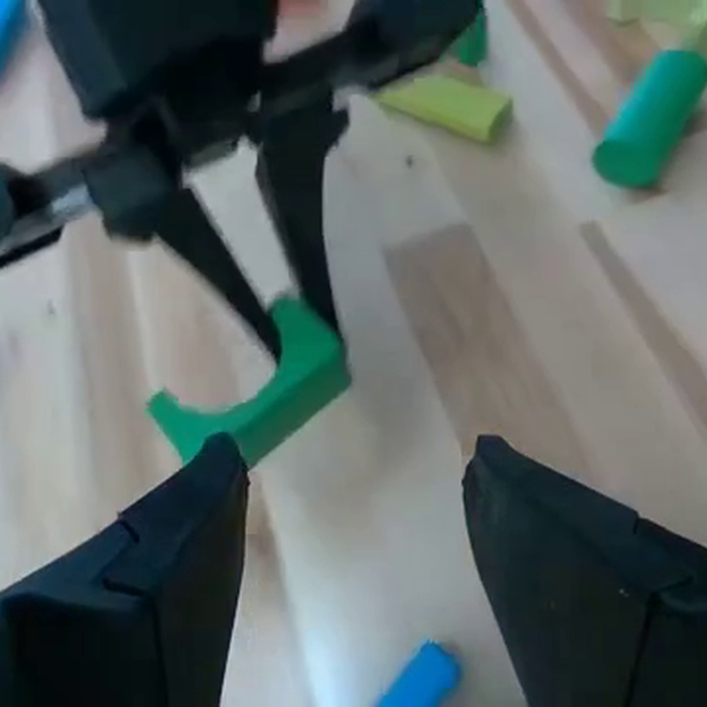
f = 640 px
If the green block @ (260, 421) is handed over to where the green cylinder @ (645, 134) sits, which way does it travel in the image, left or right?
Answer: Right
In the horizontal range covered by the green cylinder @ (645, 134) and the green block @ (260, 421), is the green block @ (260, 421) at the right or left end?
Answer: Left
